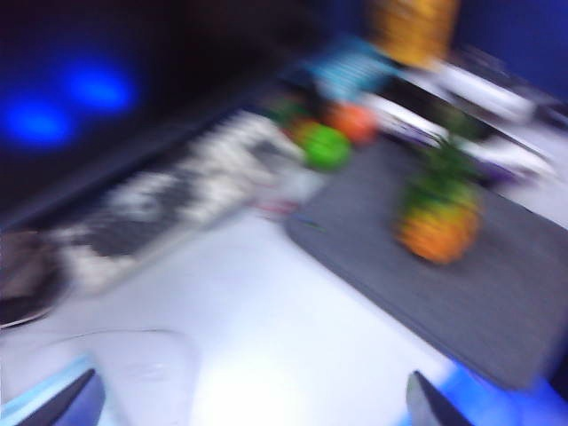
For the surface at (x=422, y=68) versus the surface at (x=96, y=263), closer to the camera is the surface at (x=96, y=263).
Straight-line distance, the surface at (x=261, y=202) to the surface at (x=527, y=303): 42 cm.
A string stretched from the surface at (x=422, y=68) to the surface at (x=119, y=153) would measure 60 cm.
